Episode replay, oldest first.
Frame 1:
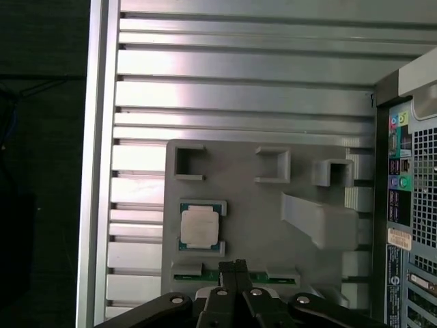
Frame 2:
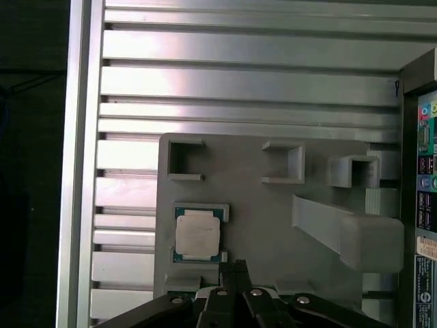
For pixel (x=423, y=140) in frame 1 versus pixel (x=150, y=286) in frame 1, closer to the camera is pixel (x=423, y=140) in frame 1.
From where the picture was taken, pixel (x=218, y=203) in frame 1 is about 315mm away.
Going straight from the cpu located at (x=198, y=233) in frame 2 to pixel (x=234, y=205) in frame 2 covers 47mm.
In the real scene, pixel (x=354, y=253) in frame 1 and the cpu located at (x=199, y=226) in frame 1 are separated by 195mm, point to point.
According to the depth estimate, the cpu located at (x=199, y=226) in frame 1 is 311mm from the camera.
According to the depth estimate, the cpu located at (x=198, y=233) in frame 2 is 267mm from the camera.
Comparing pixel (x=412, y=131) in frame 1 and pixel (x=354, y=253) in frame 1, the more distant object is pixel (x=354, y=253) in frame 1.
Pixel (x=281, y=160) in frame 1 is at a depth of 309mm.
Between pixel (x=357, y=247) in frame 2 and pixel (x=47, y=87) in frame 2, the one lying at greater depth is pixel (x=47, y=87) in frame 2.
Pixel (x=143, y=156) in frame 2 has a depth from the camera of 290mm.
